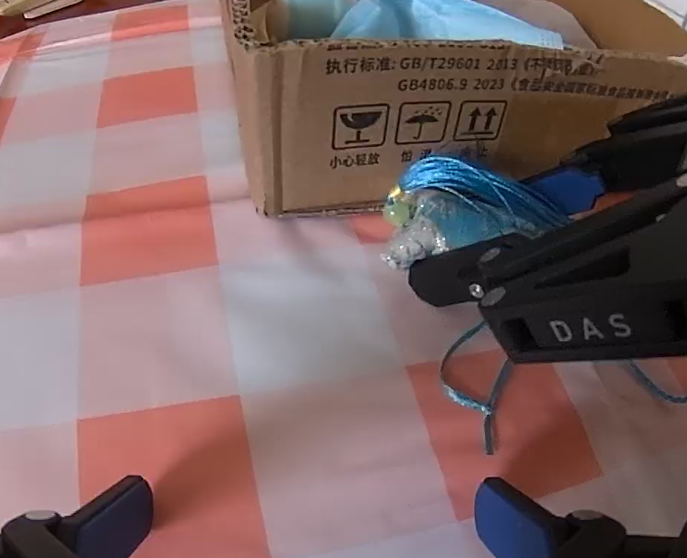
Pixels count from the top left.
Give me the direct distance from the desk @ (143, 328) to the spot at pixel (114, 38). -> 253 millimeters
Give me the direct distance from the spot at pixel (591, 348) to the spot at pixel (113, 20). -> 388 millimeters
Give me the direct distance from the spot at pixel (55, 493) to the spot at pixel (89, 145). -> 176 millimeters
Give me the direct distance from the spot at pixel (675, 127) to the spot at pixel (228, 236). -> 170 millimeters
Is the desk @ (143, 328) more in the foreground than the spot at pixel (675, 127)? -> Nope
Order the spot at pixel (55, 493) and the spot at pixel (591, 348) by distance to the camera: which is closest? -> The spot at pixel (591, 348)
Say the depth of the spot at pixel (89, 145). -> 250 millimeters
